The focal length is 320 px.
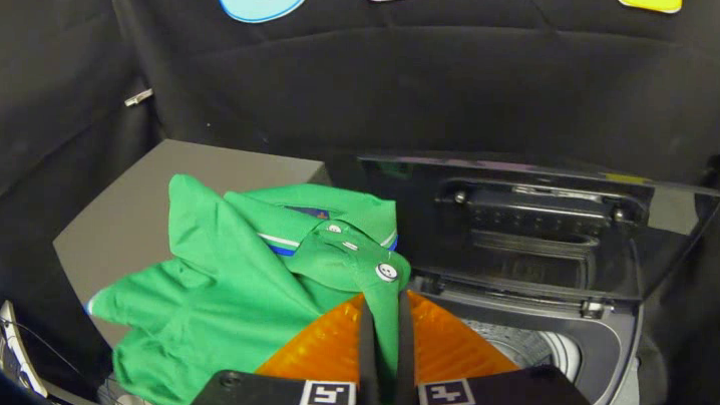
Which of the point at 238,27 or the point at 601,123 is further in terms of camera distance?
the point at 238,27

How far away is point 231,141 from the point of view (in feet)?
3.58

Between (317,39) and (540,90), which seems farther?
(317,39)

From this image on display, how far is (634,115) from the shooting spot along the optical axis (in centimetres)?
51.6

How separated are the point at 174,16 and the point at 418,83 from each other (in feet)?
2.59

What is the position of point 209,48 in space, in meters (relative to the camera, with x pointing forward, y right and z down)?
(0.774, -0.464, -0.494)

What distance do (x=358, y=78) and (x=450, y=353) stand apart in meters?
0.74

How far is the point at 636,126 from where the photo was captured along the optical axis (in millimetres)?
534

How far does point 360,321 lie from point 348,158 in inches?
33.96

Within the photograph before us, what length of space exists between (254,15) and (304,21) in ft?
0.49

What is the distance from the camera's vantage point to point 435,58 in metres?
0.61

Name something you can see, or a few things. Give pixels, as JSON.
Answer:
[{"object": "dark top-loading washing machine", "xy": [603, 358]}, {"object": "drum", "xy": [530, 346]}, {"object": "green polo shirt", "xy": [221, 286]}]

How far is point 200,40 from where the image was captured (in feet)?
2.48

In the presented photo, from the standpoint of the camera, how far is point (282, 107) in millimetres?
879

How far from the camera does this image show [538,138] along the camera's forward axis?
67.9cm

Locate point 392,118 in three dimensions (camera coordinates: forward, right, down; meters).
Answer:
(0.788, 0.081, -0.241)

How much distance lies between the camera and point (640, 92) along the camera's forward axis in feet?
1.53

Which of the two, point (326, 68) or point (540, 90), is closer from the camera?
point (540, 90)
